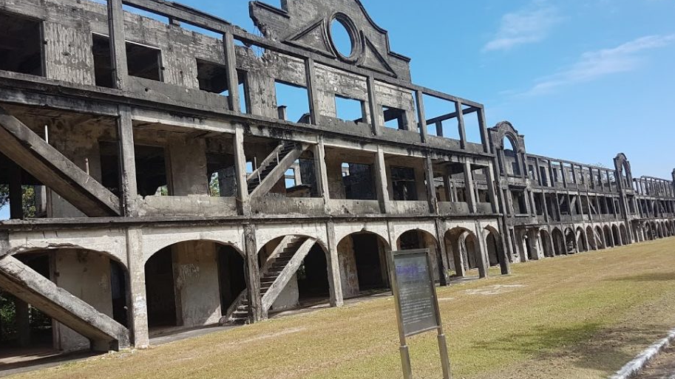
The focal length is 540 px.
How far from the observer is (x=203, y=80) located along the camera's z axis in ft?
65.2

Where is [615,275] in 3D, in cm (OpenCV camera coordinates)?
(914, 284, 1799)

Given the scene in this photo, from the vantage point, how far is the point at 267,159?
17.4m

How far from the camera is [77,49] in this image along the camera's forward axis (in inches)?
558

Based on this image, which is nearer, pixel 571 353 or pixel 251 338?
pixel 571 353

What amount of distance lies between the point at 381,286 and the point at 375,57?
1163cm

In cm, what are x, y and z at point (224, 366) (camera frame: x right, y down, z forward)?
(-183, 287, 870)

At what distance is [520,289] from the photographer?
17349mm

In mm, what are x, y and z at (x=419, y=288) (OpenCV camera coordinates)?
(881, 1065, 5831)

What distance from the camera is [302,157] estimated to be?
19536mm

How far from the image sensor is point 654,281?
49.0ft

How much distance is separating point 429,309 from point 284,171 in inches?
472

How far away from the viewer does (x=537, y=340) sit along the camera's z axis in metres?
8.23

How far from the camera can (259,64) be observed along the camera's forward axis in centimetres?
1972

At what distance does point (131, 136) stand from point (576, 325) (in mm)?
10719

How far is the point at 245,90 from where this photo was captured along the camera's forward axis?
743 inches

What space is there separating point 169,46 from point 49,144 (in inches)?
212

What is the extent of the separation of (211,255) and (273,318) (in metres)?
2.93

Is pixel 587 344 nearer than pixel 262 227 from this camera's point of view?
Yes

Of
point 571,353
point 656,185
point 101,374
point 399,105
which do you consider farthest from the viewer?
point 656,185

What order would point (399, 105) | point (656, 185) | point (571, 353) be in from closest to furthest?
point (571, 353) < point (399, 105) < point (656, 185)

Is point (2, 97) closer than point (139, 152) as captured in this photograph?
Yes

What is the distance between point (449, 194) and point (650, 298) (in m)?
18.7
